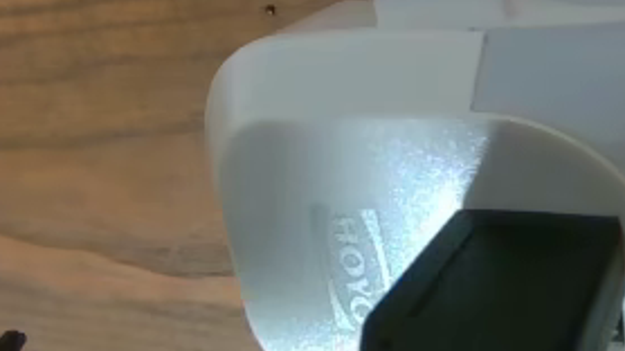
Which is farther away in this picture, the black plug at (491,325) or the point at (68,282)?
the point at (68,282)

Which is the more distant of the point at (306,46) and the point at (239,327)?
the point at (239,327)

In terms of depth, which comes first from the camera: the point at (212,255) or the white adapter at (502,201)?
the white adapter at (502,201)

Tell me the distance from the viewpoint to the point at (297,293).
9.1cm

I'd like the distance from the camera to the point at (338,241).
8.2cm

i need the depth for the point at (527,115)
6.7cm

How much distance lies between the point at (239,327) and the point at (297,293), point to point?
10.1cm

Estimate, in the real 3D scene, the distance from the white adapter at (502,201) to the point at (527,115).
0.8cm

